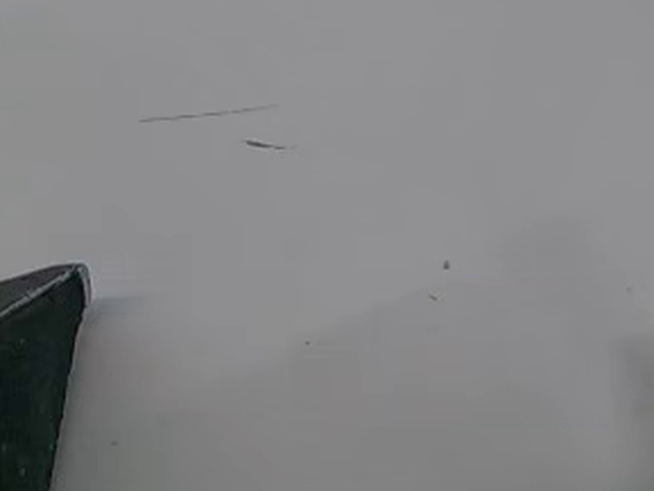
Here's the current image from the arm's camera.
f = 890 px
Pixel (245, 186) — depth (cm)? No need to be exact. -> 13 centimetres.
Need depth of pixel (494, 383) from the camera. Use cm. No need to be exact. -> 11 centimetres.
How far off is pixel (313, 173) from whoever took this picture (cm)? No need to be exact. -> 13 centimetres.
Tell me the distance from the camera to pixel (390, 471). Use cm. No need to be exact. -> 10 centimetres.
Can you tell how far pixel (621, 354) is from the camera (cm)? No need to be exact. -> 12 centimetres.
Give the depth of pixel (193, 148) relative to the camera. Use cm. No need to be exact. -> 13 centimetres.
